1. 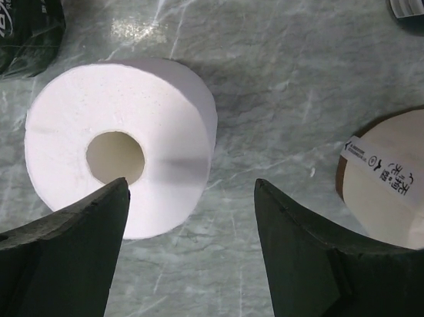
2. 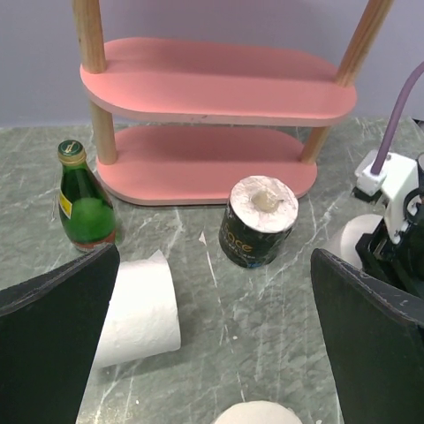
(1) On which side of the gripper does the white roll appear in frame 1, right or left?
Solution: left
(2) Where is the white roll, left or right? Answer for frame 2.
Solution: left
